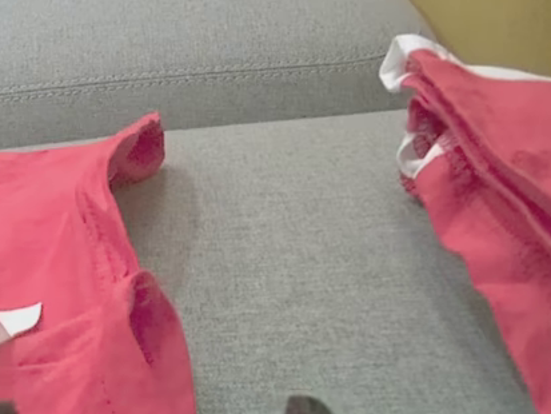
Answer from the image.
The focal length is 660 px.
The camera's distance to point [535, 213] comes out to 17 cm.
Of the pair point [256, 341] and point [308, 213], the one farther out is point [308, 213].
The photo places point [198, 241] at a depth of 23 cm.
Going straight from point [535, 213] to point [256, 341] covers 8 cm.
Of point [51, 116] and point [280, 373], the one in front from the camera's view is point [280, 373].
